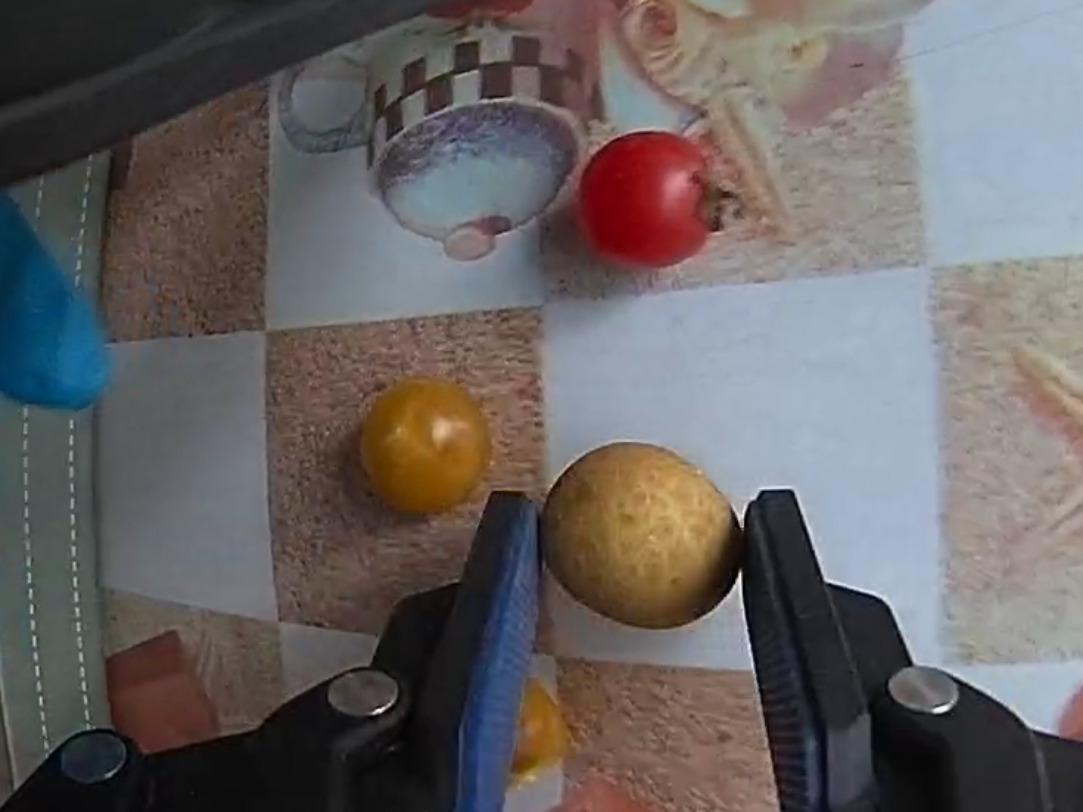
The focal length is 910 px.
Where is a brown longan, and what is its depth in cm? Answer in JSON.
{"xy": [641, 535], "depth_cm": 11.2}
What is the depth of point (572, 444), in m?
0.15
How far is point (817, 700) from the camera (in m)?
0.07
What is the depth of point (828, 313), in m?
0.14
